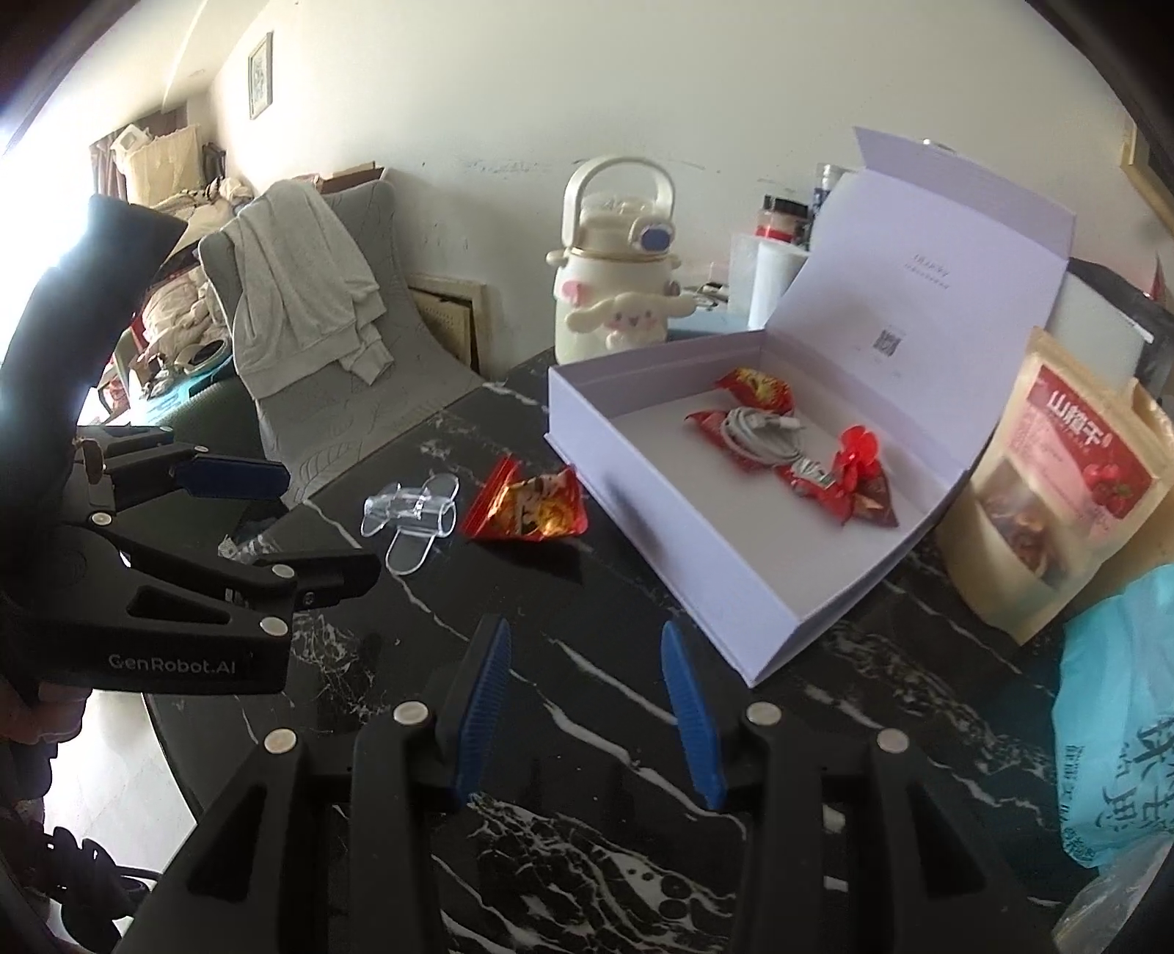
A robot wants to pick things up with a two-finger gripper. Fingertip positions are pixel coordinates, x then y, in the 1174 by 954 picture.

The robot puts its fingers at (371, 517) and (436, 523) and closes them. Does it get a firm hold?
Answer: No

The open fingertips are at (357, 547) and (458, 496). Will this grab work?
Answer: Yes

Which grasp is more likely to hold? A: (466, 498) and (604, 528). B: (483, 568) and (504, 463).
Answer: B

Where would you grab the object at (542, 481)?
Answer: [[522, 557], [533, 475]]

